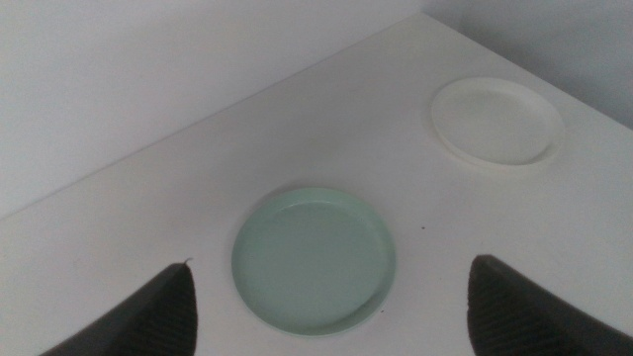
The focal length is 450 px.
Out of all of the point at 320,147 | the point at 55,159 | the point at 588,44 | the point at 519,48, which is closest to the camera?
the point at 55,159

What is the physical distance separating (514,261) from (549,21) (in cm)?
52.7

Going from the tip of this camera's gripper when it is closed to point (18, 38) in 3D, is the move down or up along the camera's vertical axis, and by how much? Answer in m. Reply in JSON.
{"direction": "up", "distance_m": 0.179}

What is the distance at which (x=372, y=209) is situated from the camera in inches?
22.24

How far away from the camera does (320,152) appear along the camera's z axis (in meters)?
0.670

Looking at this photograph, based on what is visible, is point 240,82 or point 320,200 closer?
point 320,200

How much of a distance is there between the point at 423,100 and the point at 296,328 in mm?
431

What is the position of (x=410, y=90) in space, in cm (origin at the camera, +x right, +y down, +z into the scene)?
(15.8, -14.7, 74.9)

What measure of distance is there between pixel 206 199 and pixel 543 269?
429mm

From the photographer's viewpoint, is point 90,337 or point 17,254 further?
point 17,254

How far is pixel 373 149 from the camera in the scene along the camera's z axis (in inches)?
26.21

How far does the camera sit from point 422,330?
0.480 m

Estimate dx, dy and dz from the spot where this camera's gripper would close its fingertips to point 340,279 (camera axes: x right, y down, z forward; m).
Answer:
(0.024, 0.085, 0.396)

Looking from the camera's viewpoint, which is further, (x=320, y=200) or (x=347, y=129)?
(x=347, y=129)

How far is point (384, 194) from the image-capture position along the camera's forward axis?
60.5 cm

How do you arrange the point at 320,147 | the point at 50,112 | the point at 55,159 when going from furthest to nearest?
the point at 320,147 > the point at 55,159 > the point at 50,112

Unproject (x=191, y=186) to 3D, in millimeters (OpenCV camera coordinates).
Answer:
(-173, 11, 621)

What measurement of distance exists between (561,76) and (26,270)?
93.3 cm

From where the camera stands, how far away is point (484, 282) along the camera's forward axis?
0.353 feet

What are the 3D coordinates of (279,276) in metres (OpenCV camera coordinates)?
(-0.042, 0.114, 0.518)

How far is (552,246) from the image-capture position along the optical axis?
54.4 cm

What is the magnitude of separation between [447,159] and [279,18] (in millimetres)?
334

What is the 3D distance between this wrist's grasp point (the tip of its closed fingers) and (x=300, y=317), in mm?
385

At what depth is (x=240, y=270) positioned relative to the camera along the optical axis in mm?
523

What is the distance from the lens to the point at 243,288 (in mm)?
506

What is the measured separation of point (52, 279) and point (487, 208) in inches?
21.19

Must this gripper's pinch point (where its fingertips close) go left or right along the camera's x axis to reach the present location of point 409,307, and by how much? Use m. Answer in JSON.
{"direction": "right", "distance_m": 0.100}
